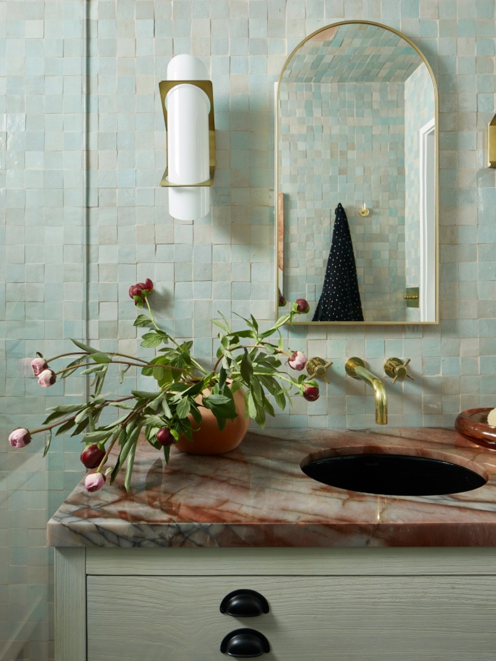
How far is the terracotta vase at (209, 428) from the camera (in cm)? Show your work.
Opposite edges: (176, 447), (249, 417)
Physical size ≈ 16.2 cm
Size in pixels = √((249 − 176)² + (447 − 417)²) = 79 px
Focal length ≈ 530 px
Distance = focal length × physical size ÷ size in pixels = 530 × 16.2 ÷ 79 = 108.7 cm
